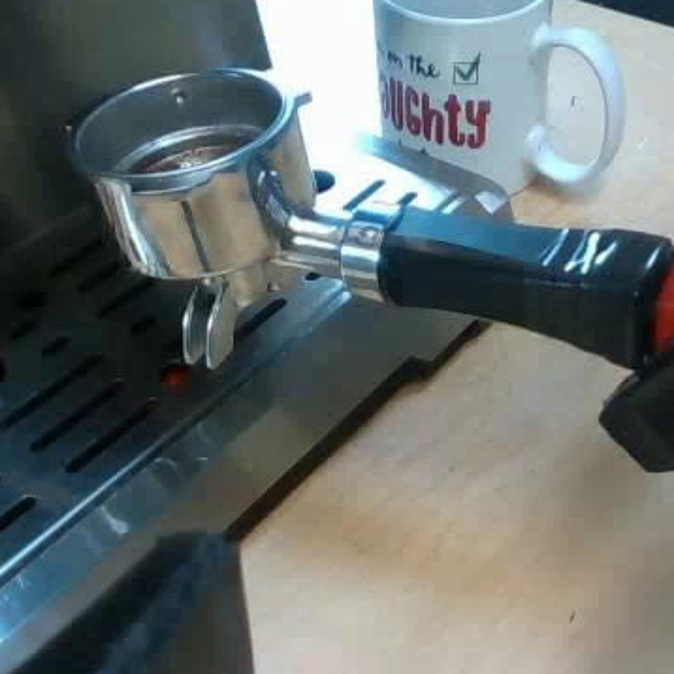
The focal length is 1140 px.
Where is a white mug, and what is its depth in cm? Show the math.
Location: (465, 34)
Edge pixels: (378, 75), (615, 59)
Size in pixels = √((615 - 378)² + (75 - 59)²) = 238 px
Real size ≈ 10.8 cm
Distance from the camera = focal length · real size / size in pixels = 1140 · 10.8 / 238 = 51.7 cm
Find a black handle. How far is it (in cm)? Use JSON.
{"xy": [578, 285], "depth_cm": 25.8}
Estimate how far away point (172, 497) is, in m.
0.34
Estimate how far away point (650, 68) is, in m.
0.64
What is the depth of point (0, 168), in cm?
40.0
